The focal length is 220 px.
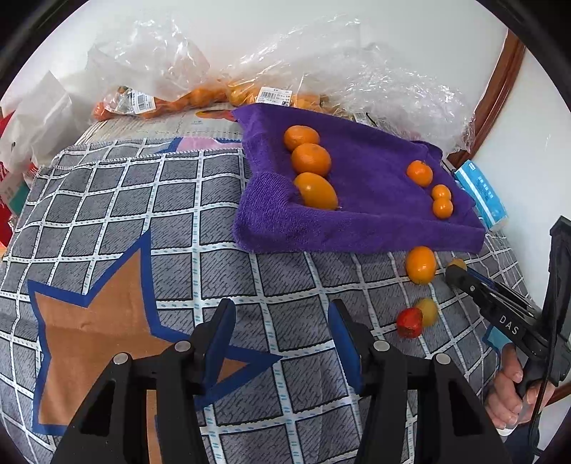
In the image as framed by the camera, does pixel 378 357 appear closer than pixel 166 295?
Yes

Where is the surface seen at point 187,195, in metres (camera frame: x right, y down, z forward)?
(-0.081, -0.046, 0.173)

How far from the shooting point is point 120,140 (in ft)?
0.651

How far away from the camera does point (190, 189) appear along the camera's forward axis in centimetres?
17.7

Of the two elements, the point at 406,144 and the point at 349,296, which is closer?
the point at 349,296

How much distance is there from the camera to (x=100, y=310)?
0.102m

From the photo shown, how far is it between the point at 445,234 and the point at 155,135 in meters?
0.368

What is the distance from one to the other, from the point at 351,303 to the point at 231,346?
3.46 inches

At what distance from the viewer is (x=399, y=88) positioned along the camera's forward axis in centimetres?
27.2

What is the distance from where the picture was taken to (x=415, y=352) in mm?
137

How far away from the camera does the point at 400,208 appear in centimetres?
23.6

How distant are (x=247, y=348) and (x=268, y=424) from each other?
0.156 ft

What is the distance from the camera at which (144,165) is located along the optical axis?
7.30 inches

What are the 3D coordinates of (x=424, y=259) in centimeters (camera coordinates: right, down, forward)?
(12.8, 1.0, 16.7)

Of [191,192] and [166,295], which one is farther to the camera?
[191,192]

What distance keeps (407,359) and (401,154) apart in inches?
14.61

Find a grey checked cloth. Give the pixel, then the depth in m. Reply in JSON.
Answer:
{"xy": [214, 200], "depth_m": 0.171}

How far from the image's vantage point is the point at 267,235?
0.499ft
